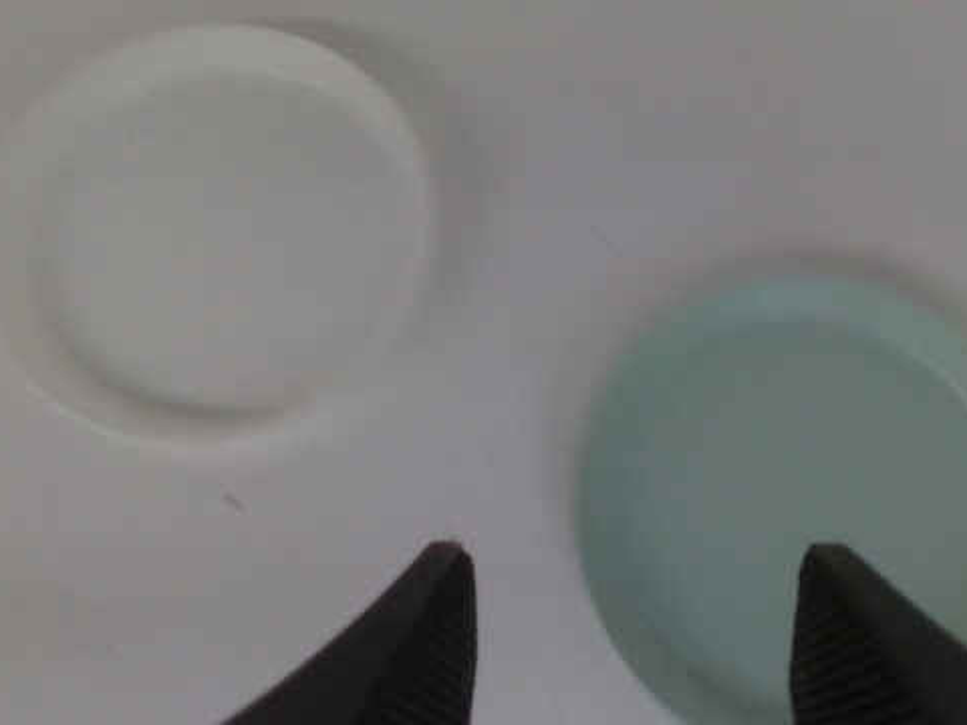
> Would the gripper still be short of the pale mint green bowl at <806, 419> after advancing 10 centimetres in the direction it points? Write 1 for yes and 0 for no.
1
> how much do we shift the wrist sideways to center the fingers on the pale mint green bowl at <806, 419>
Right by 8.3 centimetres.
